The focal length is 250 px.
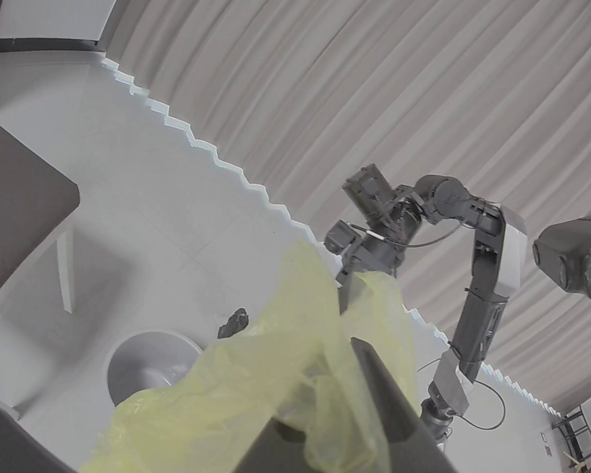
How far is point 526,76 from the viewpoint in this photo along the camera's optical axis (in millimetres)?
819

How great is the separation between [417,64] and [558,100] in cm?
84.9

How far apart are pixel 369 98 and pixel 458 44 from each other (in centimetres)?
56.4

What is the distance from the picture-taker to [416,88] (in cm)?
105.9

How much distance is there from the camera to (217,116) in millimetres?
1419

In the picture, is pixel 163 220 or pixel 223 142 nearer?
pixel 163 220

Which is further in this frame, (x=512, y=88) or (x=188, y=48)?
(x=188, y=48)

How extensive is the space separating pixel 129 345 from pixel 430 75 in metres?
1.551

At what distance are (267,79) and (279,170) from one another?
0.520m

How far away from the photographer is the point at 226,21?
1119 millimetres

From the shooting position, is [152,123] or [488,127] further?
[152,123]

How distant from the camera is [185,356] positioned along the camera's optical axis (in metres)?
0.572

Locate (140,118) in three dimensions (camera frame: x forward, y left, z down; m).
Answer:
(1.329, 0.959, -0.678)

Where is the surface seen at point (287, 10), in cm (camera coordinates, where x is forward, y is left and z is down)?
(103.5, 8.8, -117.3)

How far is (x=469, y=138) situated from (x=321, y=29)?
3.189 feet

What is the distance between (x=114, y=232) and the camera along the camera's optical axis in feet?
2.743

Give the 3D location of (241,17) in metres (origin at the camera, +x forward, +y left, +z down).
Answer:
(1.114, 0.352, -1.195)

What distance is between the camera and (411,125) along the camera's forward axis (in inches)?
45.24

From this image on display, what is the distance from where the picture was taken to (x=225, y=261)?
42.76 inches

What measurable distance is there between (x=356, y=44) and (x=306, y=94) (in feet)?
1.204

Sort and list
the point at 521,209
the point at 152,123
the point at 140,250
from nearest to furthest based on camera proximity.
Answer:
the point at 140,250 → the point at 521,209 → the point at 152,123

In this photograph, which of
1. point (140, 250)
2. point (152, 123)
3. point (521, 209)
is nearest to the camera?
point (140, 250)

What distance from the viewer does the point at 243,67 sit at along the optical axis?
1.235 meters
